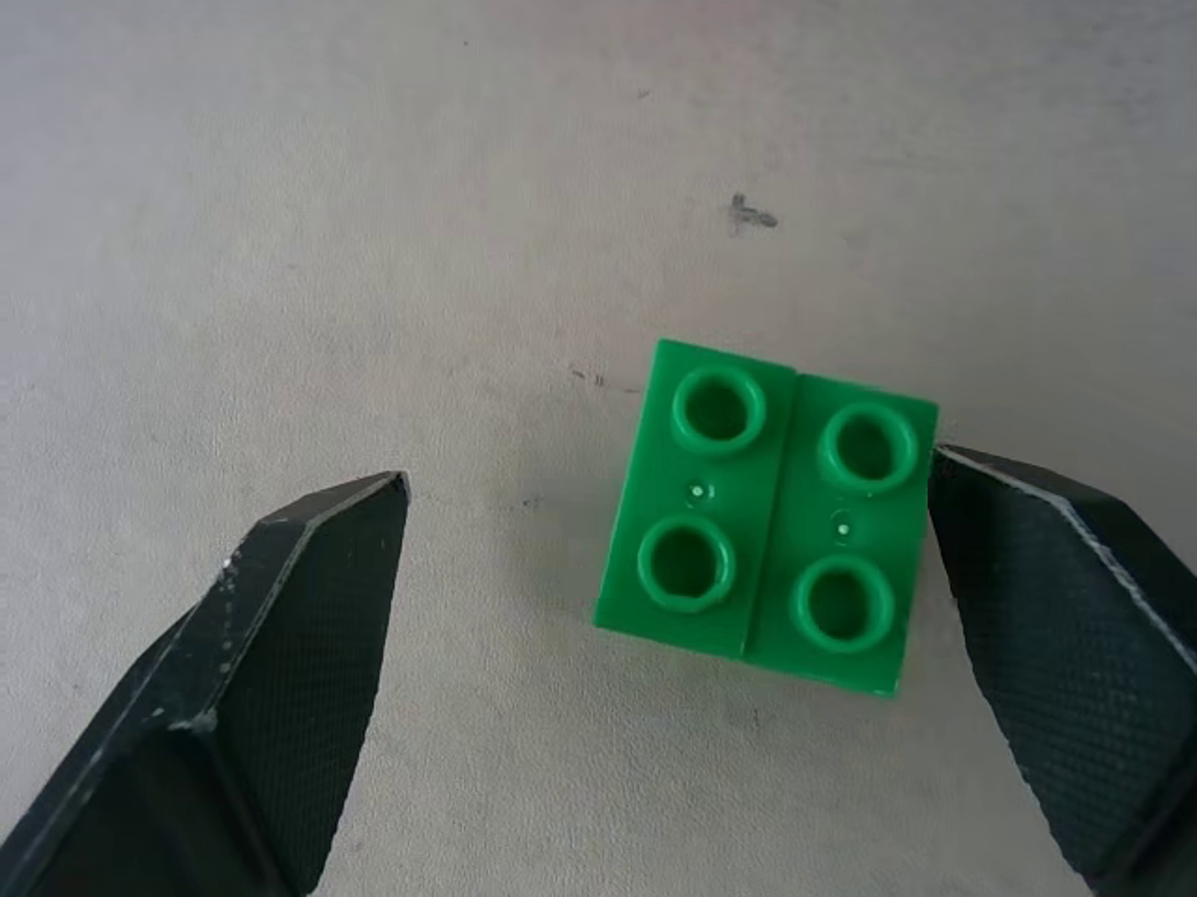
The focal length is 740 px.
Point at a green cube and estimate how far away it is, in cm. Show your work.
Pixel: (771, 524)
Opposite edges: (625, 482), (918, 550)
Size in pixels = √((918 - 625)² + (550 - 482)²) = 301 px
True size ≈ 3.4 cm
Distance = focal length × true size / size in pixels = 740 × 3.4 / 301 = 8.4 cm
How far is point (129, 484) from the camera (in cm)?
10.9
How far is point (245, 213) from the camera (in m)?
0.120
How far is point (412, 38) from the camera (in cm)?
12.8
